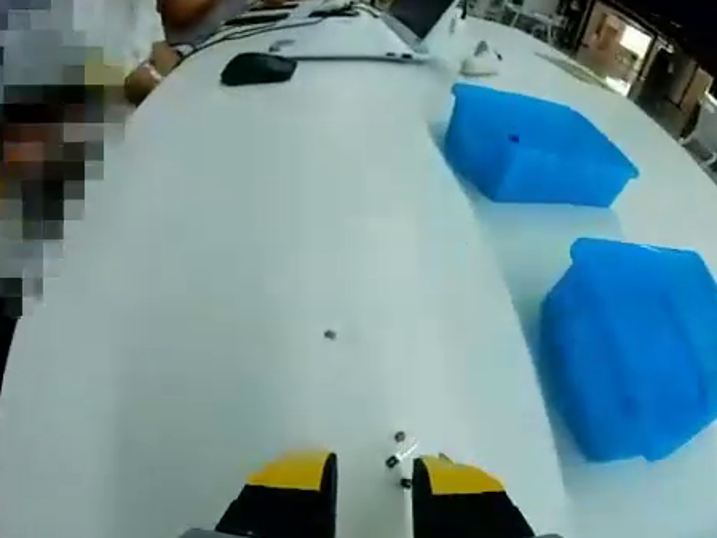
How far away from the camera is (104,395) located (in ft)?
0.441

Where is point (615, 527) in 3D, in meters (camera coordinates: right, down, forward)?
(0.140, 0.138, 0.100)

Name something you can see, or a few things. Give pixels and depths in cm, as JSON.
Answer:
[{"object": "black mouse", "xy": [257, 69], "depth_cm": 35.2}, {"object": "white table", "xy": [206, 276], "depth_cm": 18.5}]

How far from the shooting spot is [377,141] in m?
0.285

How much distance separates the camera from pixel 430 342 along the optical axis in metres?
0.169

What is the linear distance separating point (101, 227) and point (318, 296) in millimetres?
190

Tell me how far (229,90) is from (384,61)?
0.770 ft

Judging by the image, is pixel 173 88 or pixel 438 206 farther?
pixel 173 88

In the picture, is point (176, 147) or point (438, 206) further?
point (176, 147)

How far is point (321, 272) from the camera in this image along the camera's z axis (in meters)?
0.192

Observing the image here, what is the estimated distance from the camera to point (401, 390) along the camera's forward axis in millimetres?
152

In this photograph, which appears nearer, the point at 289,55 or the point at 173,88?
the point at 173,88

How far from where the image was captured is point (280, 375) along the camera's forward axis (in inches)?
6.00

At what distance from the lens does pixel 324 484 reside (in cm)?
7.7

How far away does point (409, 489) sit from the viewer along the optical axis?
0.403 feet

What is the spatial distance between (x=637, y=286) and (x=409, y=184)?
6.92 inches

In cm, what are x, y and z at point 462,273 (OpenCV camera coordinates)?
(6.3, 0.2, 19.8)

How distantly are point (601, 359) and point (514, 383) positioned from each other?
0.158ft
